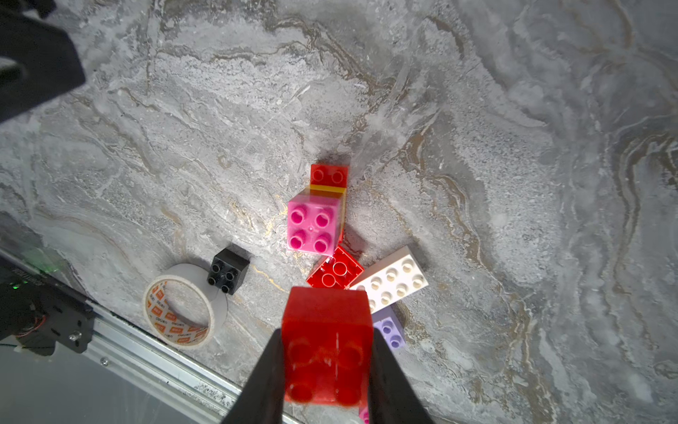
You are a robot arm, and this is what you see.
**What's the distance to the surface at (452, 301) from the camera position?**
0.228 metres.

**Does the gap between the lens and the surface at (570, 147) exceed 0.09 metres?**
Yes.

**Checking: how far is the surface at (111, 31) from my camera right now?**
0.220 metres.

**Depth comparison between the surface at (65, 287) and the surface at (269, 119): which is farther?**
The surface at (65, 287).

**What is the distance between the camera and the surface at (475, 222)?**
0.208 metres.

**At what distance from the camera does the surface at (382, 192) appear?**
0.214 metres.

